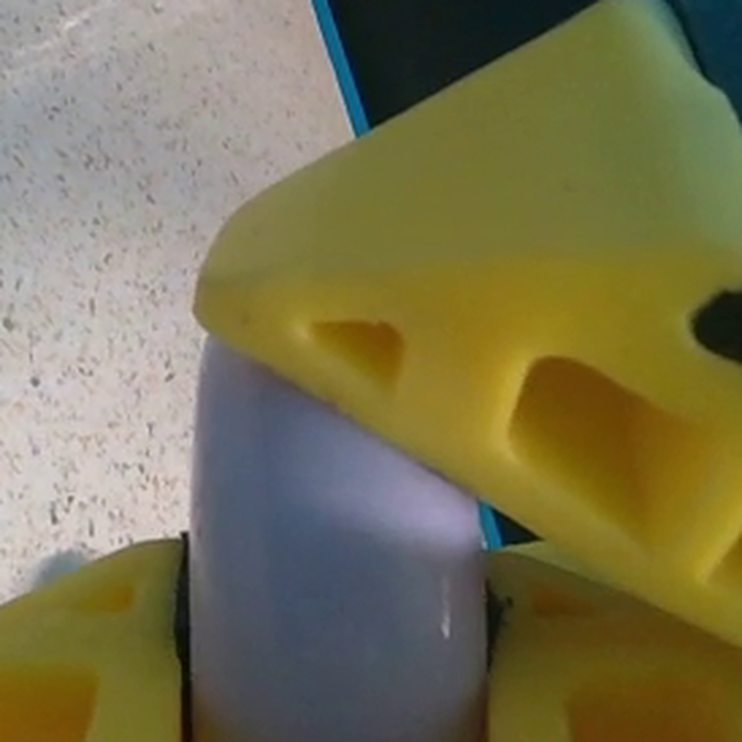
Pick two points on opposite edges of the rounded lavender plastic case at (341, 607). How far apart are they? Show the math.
Real size ≈ 1.9 cm
Edge pixels: (193, 607), (486, 607)
Size in the image = 486 - 193 = 293 px
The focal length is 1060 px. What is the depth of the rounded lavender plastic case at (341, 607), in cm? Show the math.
Depth = focal length · real size / size in the image = 1060 · 1.9 / 293 = 6.9 cm
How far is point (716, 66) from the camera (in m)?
0.064
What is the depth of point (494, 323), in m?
0.059
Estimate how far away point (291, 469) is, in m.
0.068
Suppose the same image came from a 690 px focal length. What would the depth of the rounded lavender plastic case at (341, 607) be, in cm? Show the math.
Depth = focal length · real size / size in the image = 690 · 1.9 / 293 = 4.5 cm
